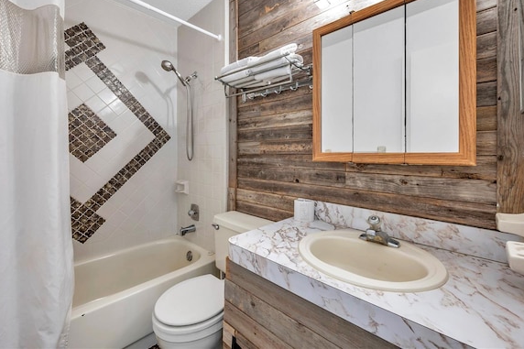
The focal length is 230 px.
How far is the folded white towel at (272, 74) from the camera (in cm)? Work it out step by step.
Endpoints: (255, 80), (290, 69)
Actual size: about 20.2 cm
Apparent size = sqrt((290 - 255)^2 + (80 - 69)^2) = 37 px
Depth = focal length * actual size / apparent size = 230 * 20.2 / 37 = 125.6 cm
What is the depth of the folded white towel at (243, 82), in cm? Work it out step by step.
Endpoints: (230, 86), (254, 79)
Actual size: about 16.3 cm
Apparent size = sqrt((254 - 230)^2 + (86 - 79)^2) = 25 px
Depth = focal length * actual size / apparent size = 230 * 16.3 / 25 = 150.0 cm
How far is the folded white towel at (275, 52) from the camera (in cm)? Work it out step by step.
Endpoints: (255, 61), (298, 46)
Actual size: about 23.9 cm
Apparent size = sqrt((298 - 255)^2 + (61 - 46)^2) = 46 px
Depth = focal length * actual size / apparent size = 230 * 23.9 / 46 = 119.5 cm
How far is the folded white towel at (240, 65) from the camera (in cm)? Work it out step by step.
Endpoints: (220, 74), (260, 57)
Actual size: about 25.5 cm
Apparent size = sqrt((260 - 220)^2 + (74 - 57)^2) = 43 px
Depth = focal length * actual size / apparent size = 230 * 25.5 / 43 = 136.4 cm
